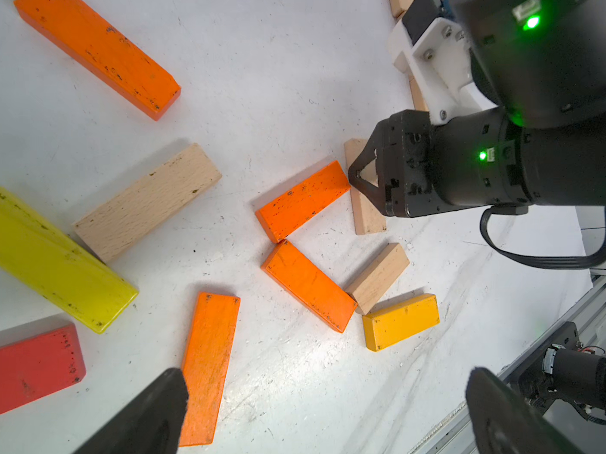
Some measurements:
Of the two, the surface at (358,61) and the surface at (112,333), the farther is the surface at (358,61).
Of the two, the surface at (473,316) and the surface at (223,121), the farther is the surface at (473,316).
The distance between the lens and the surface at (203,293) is 8.1 in.
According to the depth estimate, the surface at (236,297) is 8.4 in from the camera.
